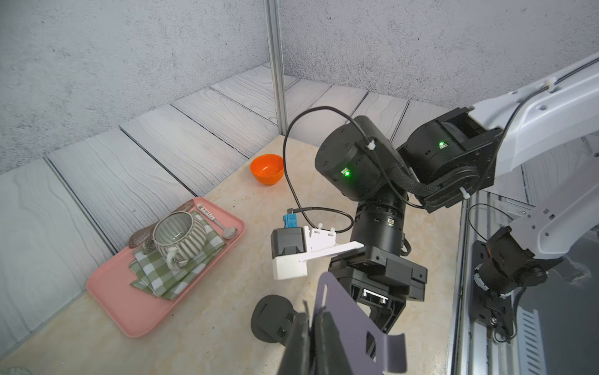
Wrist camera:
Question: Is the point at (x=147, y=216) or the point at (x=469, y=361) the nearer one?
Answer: point at (x=469, y=361)

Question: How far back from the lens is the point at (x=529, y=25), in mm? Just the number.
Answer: 428

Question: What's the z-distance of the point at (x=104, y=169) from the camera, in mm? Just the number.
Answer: 445

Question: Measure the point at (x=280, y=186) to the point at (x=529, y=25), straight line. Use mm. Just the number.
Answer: 654

